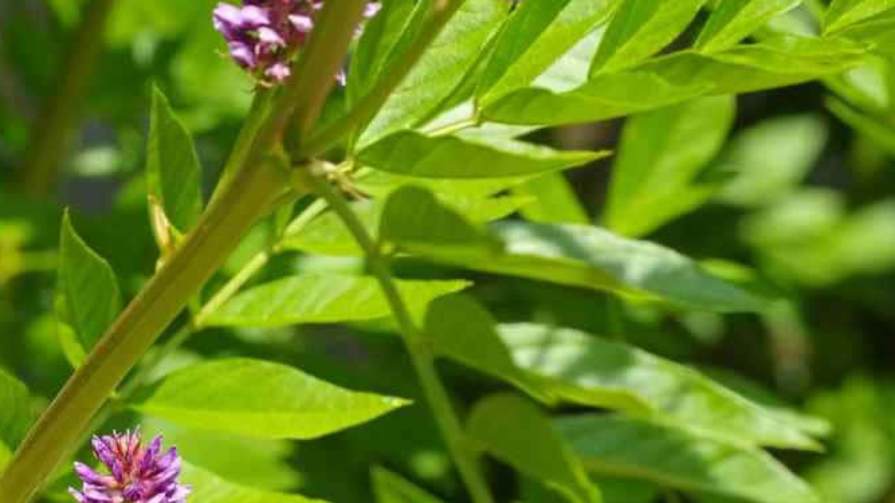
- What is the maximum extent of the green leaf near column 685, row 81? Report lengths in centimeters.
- Best guess, 5.5 cm.
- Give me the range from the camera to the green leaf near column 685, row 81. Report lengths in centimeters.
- The green leaf near column 685, row 81 sits about 42.2 cm away.
